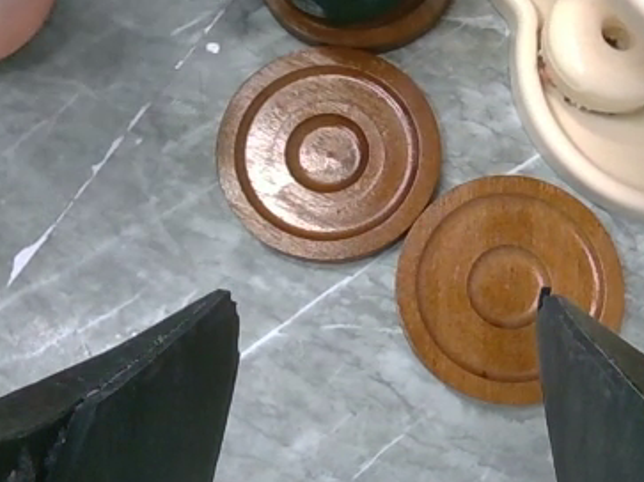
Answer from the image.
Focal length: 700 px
Input: If the brown saucer @ 497,240 were pushed to the right in the image, would it end up nearer the photo's centre?
A) yes
B) no
Output: B)
Input: Mirror this picture across its horizontal midline: is the brown saucer @ 497,240 now right or left of centre?
A) left
B) right
Output: B)
